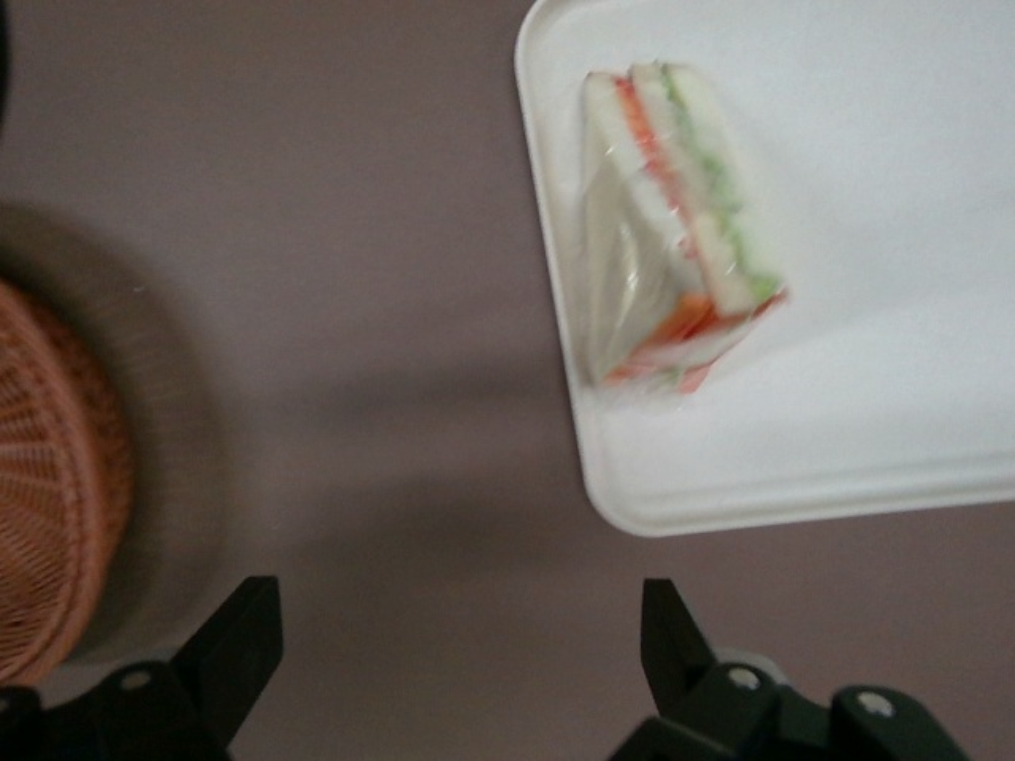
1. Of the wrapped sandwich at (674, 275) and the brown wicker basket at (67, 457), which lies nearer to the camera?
wrapped sandwich
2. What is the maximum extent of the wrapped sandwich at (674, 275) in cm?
14.5
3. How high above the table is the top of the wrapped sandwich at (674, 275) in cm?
9.3
